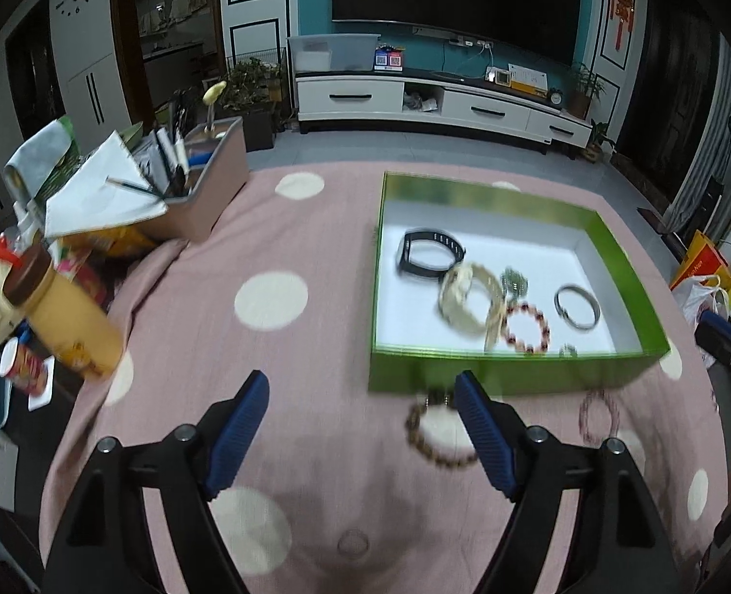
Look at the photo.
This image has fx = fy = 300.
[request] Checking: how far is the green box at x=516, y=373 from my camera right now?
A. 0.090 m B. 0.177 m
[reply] B.
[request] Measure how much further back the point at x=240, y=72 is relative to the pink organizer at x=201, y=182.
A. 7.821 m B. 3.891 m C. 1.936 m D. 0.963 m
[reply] D.
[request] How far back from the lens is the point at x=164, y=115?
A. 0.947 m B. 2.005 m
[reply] B.
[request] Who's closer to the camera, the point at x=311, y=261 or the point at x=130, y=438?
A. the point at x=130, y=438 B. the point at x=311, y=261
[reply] A.
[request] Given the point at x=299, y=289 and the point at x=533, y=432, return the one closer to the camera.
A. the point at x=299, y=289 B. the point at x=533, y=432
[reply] B.
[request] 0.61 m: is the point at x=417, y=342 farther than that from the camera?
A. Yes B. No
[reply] B.
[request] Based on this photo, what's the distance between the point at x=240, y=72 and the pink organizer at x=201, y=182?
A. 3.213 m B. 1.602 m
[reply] B.
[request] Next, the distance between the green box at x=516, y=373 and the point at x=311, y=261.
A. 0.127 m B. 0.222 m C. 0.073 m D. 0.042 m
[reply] B.
